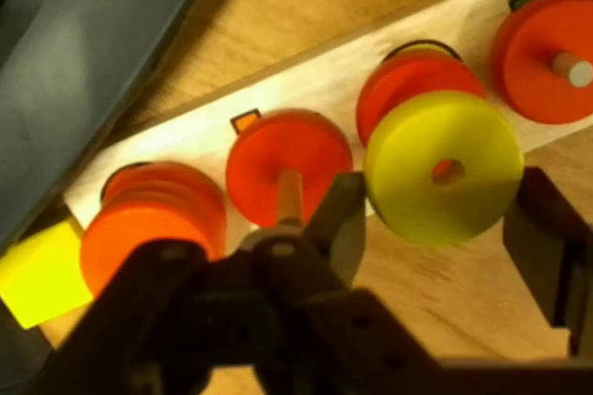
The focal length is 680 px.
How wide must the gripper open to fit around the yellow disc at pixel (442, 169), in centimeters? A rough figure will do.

3

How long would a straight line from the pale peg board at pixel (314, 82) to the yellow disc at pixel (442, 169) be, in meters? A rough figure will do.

0.05

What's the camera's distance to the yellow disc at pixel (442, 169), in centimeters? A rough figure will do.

16

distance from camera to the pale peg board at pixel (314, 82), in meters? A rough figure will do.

0.20

